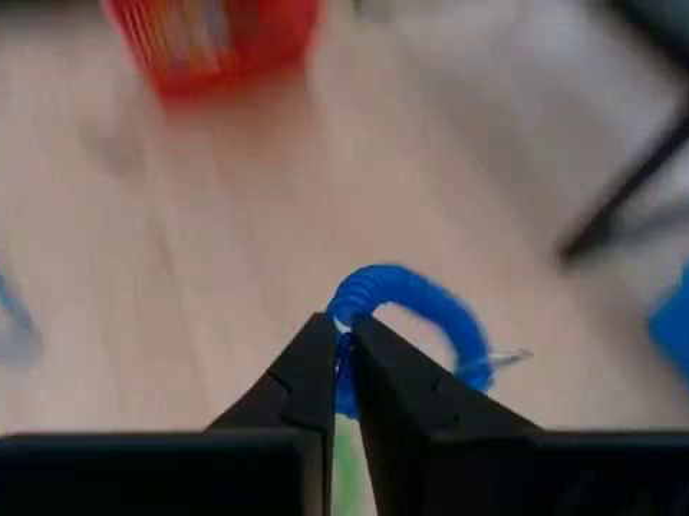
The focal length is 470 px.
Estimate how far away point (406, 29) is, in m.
0.453
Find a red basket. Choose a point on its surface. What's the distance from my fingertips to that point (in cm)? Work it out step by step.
Where the fingertips would meet: pixel (347, 333), depth ≈ 10.9 cm
Red basket: pixel (207, 43), depth ≈ 35.8 cm
Forward = object depth − fingertip depth = 35.8 − 10.9 = 24.9 cm
Right of the fingertips ≈ -8.4 cm
Down from the fingertips ≈ -18.1 cm
Straight-line distance = √(forward² + right² + down²) = √(24.9² + (-8.4)² + (-18.1)²) = 31.9 cm
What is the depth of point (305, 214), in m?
0.329
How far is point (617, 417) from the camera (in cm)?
26.5
